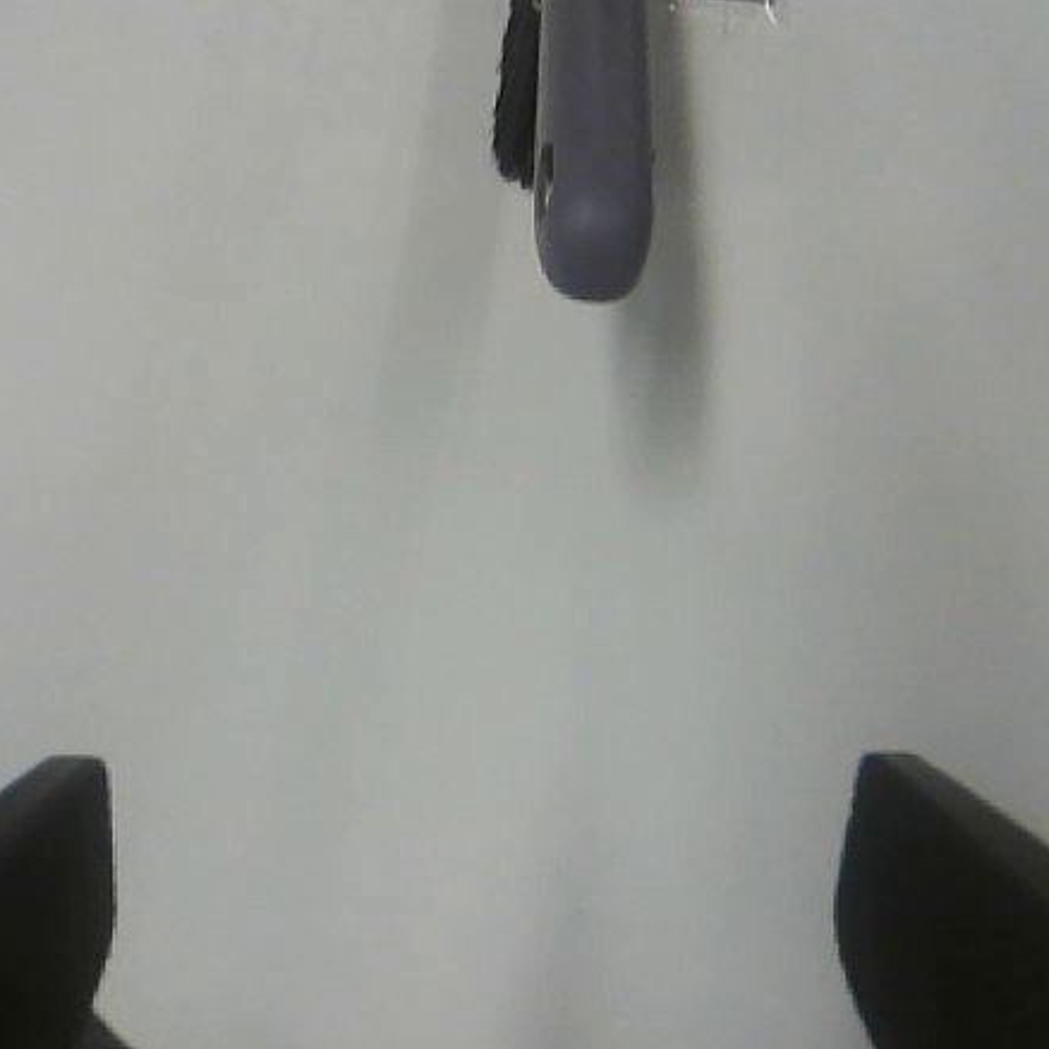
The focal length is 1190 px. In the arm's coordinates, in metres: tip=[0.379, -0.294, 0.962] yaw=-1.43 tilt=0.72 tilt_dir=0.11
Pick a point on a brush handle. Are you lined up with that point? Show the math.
Brush handle: pixel (597, 101)
Spot straight below the gripper: (431, 925)
Gap right in the image ≈ 0.032 m
Gap up in the image ≈ 0.171 m
Image right, in the arm's axes = (cos(yaw), sin(yaw)) = (cos(-1.43), sin(-1.43)) = (0.140, -0.990)
Image up, in the arm's axes = (-sin(yaw), cos(yaw)) = (0.990, 0.140)
Move = gap right × image right + gap up × image up = 0.032 × (0.140, -0.990) + 0.171 × (0.990, 0.140) = (0.174, -0.008) m
New position = tip + move = (0.379, -0.294) + (0.174, -0.008) = (0.553, -0.302) m
Distance to move = √(0.174² + (-0.008)²) = 0.174 m
Lined up (within 0.02 m)? 0.174 ≥ 0.02, so no
